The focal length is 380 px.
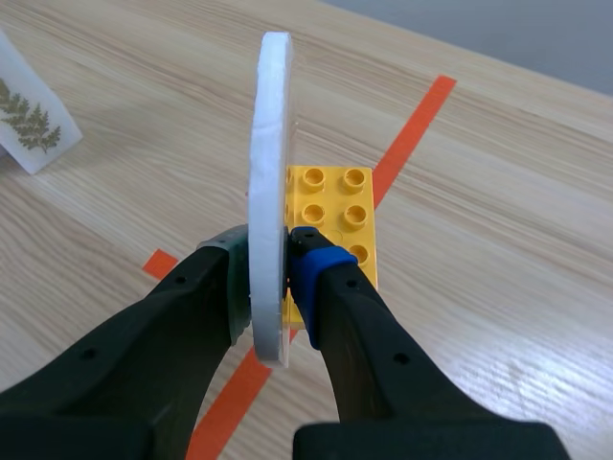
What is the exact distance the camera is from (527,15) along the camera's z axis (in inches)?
19.61

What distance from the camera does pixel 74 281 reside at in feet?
0.860

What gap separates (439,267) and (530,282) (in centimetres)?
6.6

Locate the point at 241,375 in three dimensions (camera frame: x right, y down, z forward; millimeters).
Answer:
(-44, 91, 231)

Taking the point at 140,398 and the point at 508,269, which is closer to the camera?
the point at 140,398

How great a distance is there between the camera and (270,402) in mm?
223

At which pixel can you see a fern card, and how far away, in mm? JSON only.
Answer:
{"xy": [29, 111], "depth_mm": 285}

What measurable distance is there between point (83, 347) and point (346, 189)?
0.110m

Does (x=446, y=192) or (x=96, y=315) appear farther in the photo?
(x=446, y=192)

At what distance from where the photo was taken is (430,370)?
0.203 feet

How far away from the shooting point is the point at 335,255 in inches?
4.06

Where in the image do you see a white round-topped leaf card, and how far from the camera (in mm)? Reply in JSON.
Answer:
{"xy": [268, 192], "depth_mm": 84}

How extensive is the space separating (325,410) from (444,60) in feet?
1.238

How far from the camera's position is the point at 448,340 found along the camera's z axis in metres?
0.246

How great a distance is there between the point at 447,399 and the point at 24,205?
35.1cm

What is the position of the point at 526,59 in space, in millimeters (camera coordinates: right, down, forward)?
(304, -240, 526)

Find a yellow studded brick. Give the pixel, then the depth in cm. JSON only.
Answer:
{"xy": [336, 221], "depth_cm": 14.9}

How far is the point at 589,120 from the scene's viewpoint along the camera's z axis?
1.198ft

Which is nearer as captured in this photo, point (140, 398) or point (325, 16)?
point (140, 398)

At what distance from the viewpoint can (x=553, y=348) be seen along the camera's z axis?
0.244 m
